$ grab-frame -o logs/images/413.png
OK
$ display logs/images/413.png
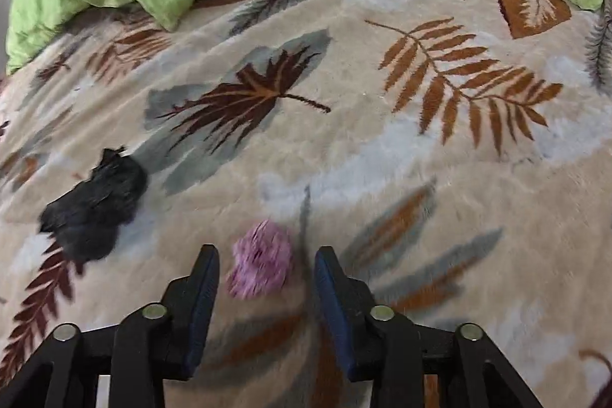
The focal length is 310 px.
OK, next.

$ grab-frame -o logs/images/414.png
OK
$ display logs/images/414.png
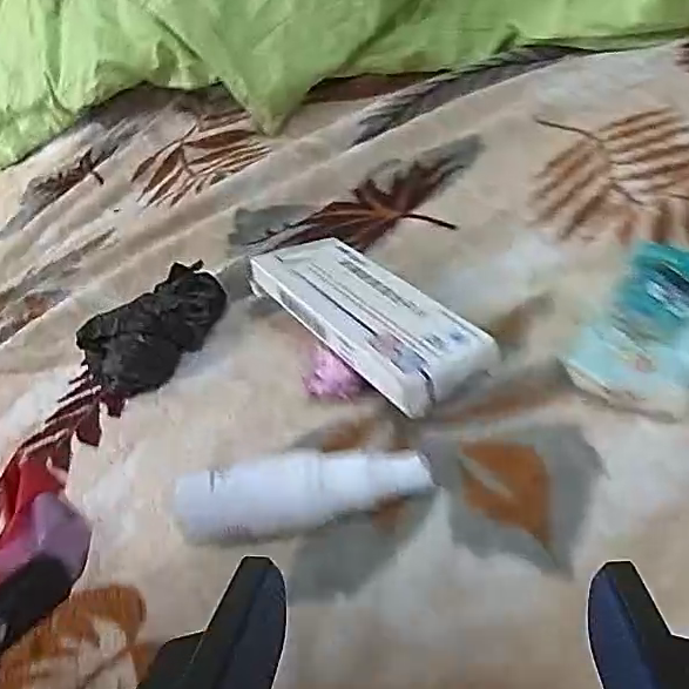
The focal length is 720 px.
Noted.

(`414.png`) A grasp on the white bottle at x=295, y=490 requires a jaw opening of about 1.3 inches.
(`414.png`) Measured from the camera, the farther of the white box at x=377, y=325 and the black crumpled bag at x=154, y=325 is the black crumpled bag.
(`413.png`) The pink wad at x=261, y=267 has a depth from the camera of 5.2 inches.
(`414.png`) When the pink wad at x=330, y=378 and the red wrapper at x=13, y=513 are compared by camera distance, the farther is the pink wad.
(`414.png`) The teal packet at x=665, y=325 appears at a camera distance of 10.3 inches.
